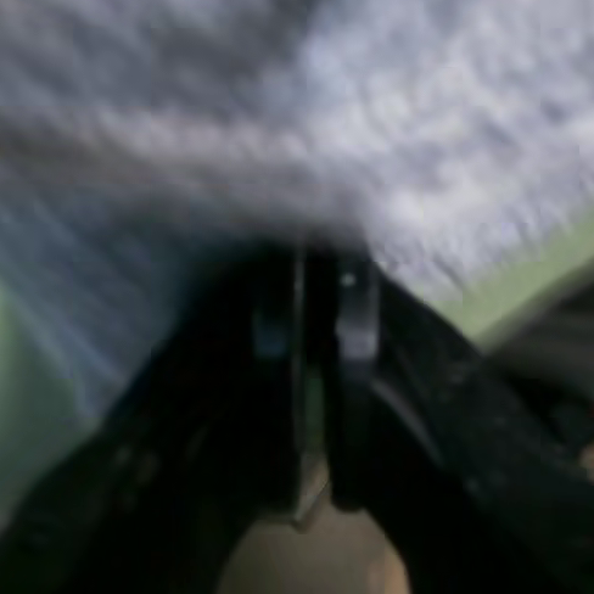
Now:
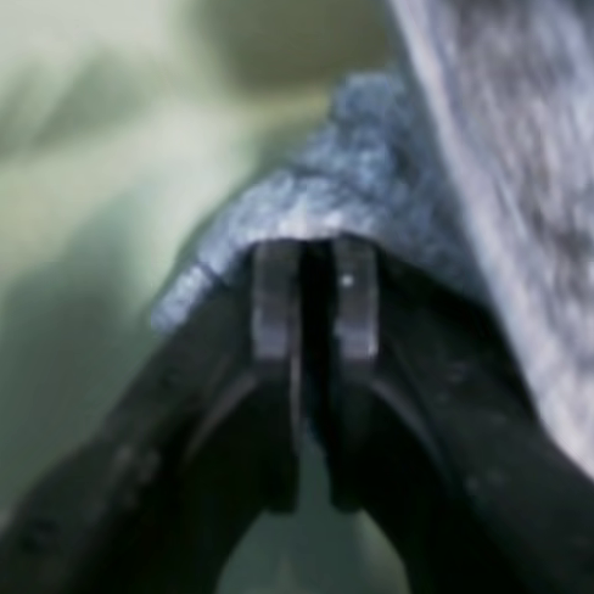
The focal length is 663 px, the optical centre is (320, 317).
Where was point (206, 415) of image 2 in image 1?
on the gripper
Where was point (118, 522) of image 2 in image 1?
on the gripper
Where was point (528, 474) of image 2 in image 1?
on the gripper
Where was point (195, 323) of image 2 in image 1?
on the gripper
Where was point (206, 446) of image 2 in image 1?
on the gripper
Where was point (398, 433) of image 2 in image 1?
on the gripper
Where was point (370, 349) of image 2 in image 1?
on the gripper
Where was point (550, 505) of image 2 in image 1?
on the gripper
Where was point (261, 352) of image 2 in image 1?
on the gripper
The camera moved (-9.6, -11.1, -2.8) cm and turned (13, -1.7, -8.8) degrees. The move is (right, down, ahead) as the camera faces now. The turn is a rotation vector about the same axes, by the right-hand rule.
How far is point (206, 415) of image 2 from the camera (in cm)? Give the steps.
Match in image 1: it moves with the camera, so can't triangulate
Depth by eye ≈ 7.8 cm
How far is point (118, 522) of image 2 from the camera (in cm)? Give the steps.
Match in image 1: it moves with the camera, so can't triangulate
Depth by eye ≈ 6.3 cm
